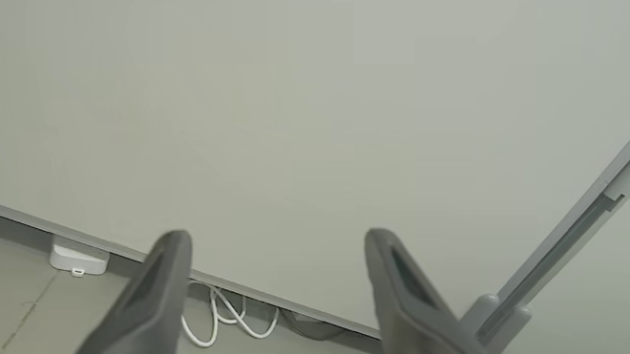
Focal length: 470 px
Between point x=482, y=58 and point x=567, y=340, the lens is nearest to point x=482, y=58.
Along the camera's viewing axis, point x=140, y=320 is 0.078 m out.
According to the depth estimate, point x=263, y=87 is 0.664 m from the camera.
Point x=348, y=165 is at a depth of 0.728 m.
